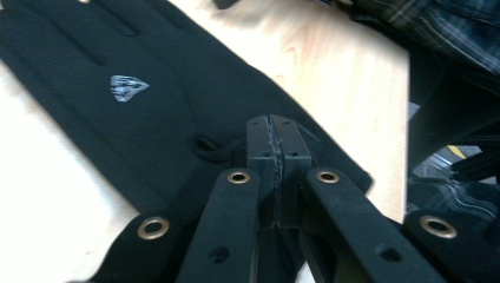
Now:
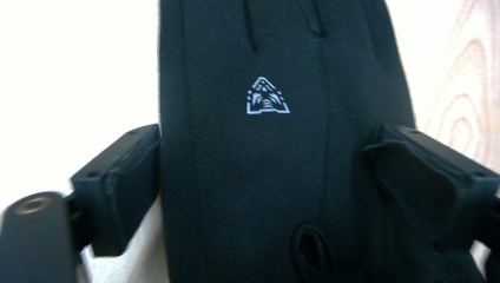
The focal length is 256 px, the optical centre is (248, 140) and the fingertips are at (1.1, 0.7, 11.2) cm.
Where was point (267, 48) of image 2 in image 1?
[108, 59]
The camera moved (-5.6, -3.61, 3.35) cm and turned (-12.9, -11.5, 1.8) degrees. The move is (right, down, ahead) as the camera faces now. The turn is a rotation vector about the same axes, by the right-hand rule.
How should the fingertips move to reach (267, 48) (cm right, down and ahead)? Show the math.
Same point in image 1: (108, 59)
Lens distortion: small
Without the rotation = (108, 59) rotated by (12.9, 11.5, -1.8) degrees = (156, 4)
Disparity in x = 156 - 267 = -111 px
Pixels from centre = 156 - 248 = -92 px
Depth = (focal length * move right - pixels from centre * move ahead) / disparity = (256 * (-5.6) - (-92) * 3.35) / (-111) = (-1433.6 - (-308.2)) / (-111) = -1125.4 / (-111) = 10.1 cm
Right of the camera = (x - centre x) * depth / focal length = (267 - 248) * 10.1 / 256 = 0.7 cm
Down from the camera = (y - centre y) * depth / focal length = (48 - 140) * 10.1 / 256 = -3.6 cm
Offset = (right, down, depth) - fingertips = (0.7, -3.6, 10.1) - (1.1, 0.7, 11.2) = (-0.4, -4.3, -1.1) cm
Between the fingers? no
